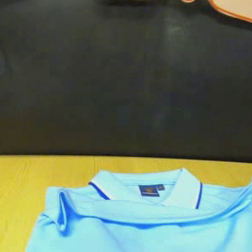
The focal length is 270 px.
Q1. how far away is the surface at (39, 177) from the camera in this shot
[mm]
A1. About 383 mm.

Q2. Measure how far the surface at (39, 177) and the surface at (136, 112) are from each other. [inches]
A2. It's about 8.0 in.

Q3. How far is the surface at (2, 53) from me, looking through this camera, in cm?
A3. Looks like 40.4 cm.

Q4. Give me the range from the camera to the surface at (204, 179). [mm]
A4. 418 mm or so.

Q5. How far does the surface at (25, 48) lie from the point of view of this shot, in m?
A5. I'd estimate 0.408 m.

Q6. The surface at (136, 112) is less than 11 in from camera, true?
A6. no

